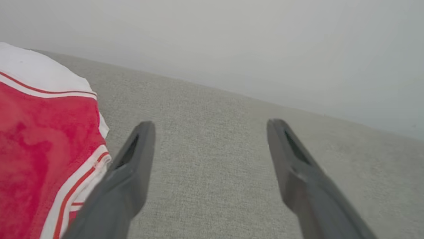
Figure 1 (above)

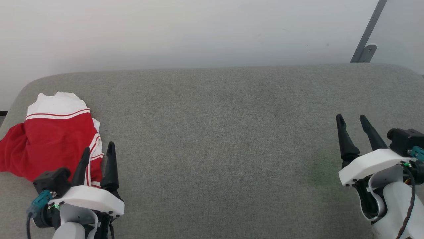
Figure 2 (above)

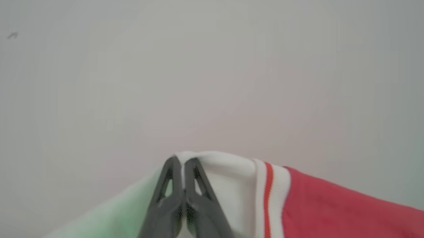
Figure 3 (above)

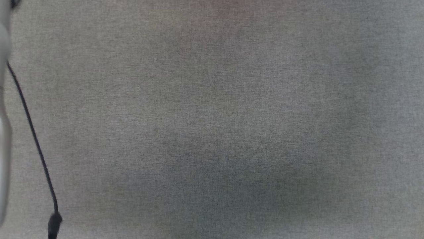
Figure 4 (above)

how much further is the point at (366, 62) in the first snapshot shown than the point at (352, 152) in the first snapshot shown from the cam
The point at (366, 62) in the first snapshot shown is 196 millimetres farther back.

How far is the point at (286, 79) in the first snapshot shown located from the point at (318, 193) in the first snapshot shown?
554 millimetres or so.

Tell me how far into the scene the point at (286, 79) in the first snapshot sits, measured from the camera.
It's about 602 millimetres away.

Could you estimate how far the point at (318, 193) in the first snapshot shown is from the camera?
Roughly 74 millimetres from the viewpoint.

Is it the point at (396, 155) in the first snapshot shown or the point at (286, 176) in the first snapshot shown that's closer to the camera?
The point at (286, 176) in the first snapshot shown, I think.

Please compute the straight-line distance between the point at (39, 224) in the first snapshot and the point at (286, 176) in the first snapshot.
They're about 180 millimetres apart.

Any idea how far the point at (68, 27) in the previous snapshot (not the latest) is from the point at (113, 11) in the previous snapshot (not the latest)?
Best guess: 37 millimetres.

